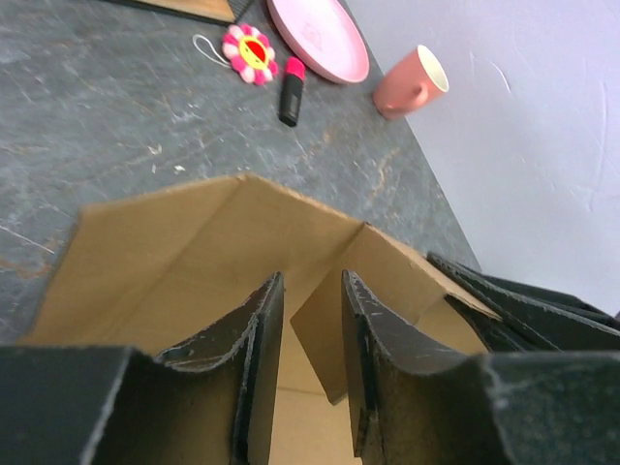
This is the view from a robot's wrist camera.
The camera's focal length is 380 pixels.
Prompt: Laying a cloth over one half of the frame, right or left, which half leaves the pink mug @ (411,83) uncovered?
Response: left

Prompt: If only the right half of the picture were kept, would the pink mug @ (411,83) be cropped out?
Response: no

